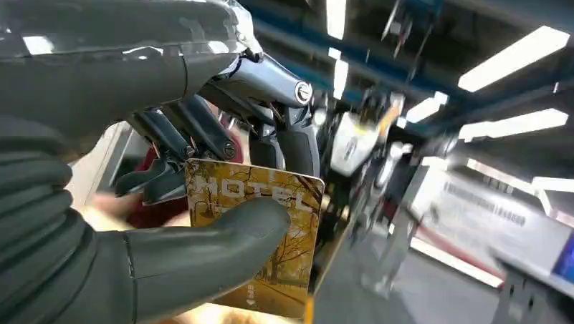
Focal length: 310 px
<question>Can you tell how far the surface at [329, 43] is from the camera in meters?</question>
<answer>3.92</answer>
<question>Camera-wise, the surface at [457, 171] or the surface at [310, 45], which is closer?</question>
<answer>surface at [310, 45]</answer>
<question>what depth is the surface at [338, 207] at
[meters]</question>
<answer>2.09</answer>
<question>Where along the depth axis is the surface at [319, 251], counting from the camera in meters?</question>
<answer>2.26</answer>
